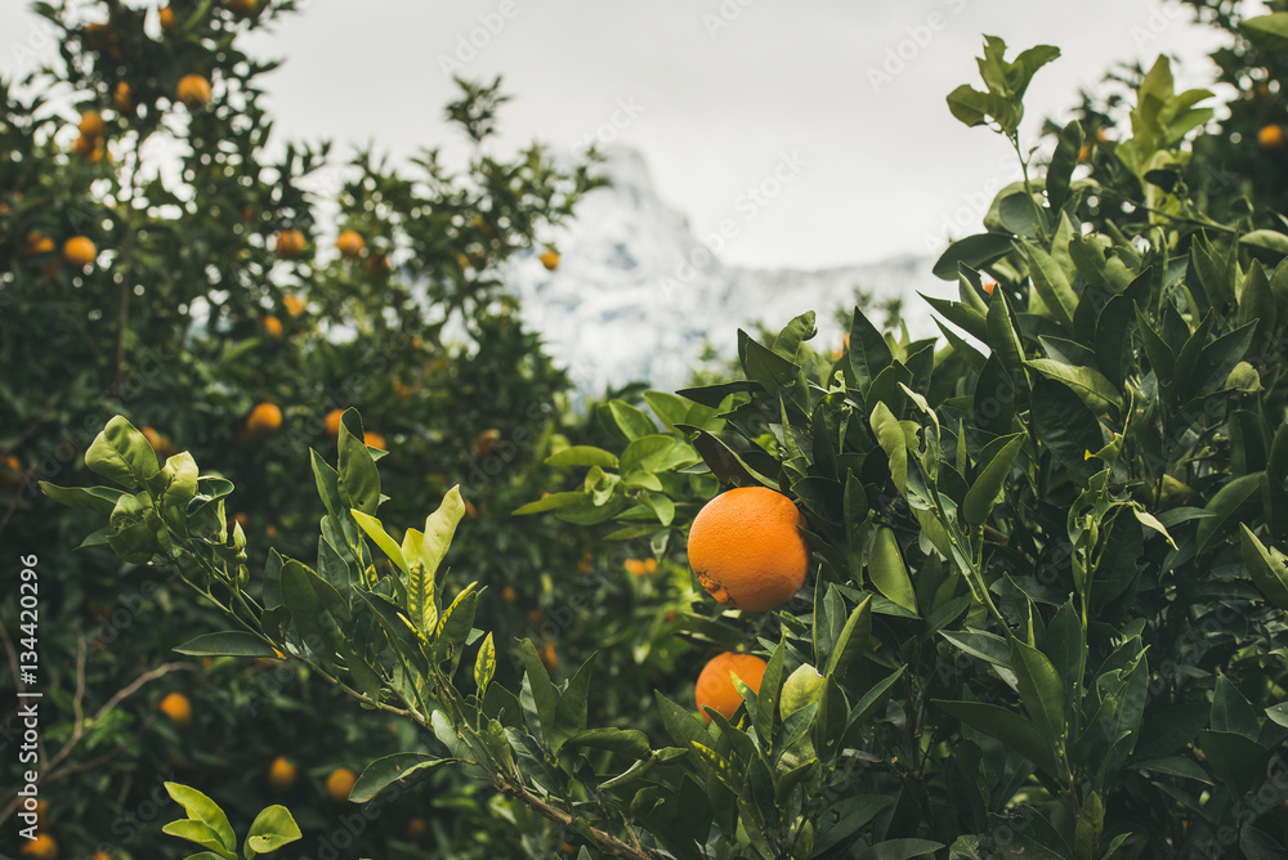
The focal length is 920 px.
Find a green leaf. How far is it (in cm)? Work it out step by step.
Position in the image: (227, 645)
Edge pixels: (175, 648), (272, 646)
Size in pixels = √((272 - 175)² + (648 - 646)²) = 97 px
True size ≈ 6.1 cm
Distance = focal length · true size / size in pixels = 920 · 6.1 / 97 = 57.9 cm
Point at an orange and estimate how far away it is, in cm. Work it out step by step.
Position in the image: (748, 549)
Edge pixels: (727, 492), (772, 608)
Size in pixels = √((772 - 727)² + (608 - 492)²) = 124 px
True size ≈ 7.9 cm
Distance = focal length · true size / size in pixels = 920 · 7.9 / 124 = 58.6 cm
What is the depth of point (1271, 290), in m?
0.619
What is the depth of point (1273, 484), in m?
0.535
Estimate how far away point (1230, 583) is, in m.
0.571
